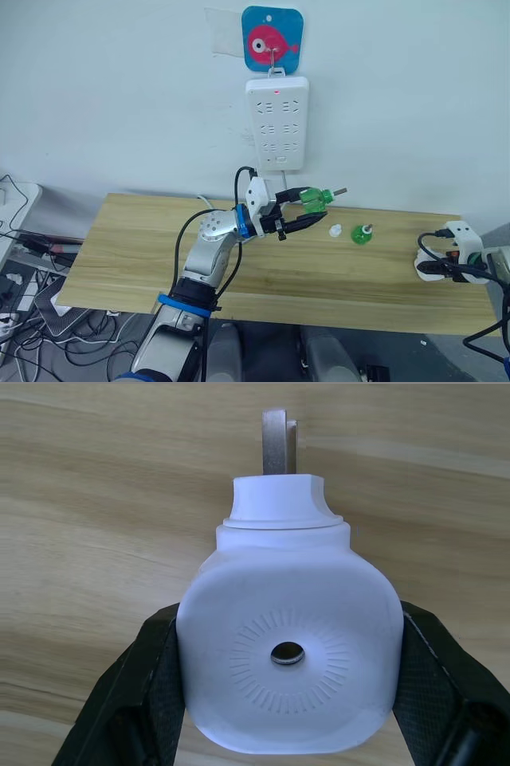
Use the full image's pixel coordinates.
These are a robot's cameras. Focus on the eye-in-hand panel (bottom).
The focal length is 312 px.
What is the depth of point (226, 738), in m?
0.081
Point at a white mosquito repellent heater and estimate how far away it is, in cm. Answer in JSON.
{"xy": [287, 654], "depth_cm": 8.0}
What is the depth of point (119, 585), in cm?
12.4
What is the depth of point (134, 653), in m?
0.069
